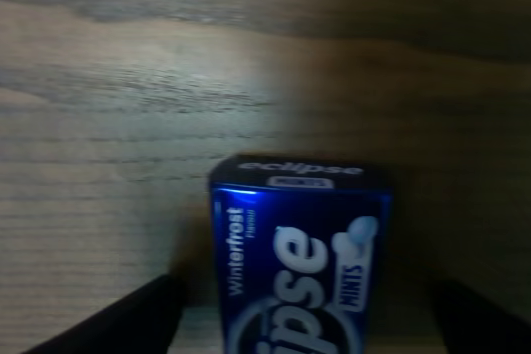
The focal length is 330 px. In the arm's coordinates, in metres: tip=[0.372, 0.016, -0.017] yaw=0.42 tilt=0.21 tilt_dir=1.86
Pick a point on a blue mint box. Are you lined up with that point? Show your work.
Blue mint box: at (301, 208)
Where the gripper would land: (313, 277)
Offset right in the image ≈ -0.003 m
Offset up in the image ≈ 0.032 m
Image right, in the arm's axes = (cos(yaw), sin(yaw)) = (cos(0.42), sin(0.42)) = (0.913, 0.408)
Image up, in the arm's axes = (-sin(yaw), cos(yaw)) = (-0.408, 0.913)
Move = offset right · image right + offset up · image up = -0.003 · (0.913, 0.408) + 0.032 · (-0.408, 0.913) = (-0.016, 0.028) m
Target = tip + move = (0.372, 0.016) + (-0.016, 0.028) = (0.356, 0.044) m
Distance to move = √((-0.016)² + 0.028²) = 0.032 m
Lined up (within 0.02 m)? 0.032 ≥ 0.02, so no
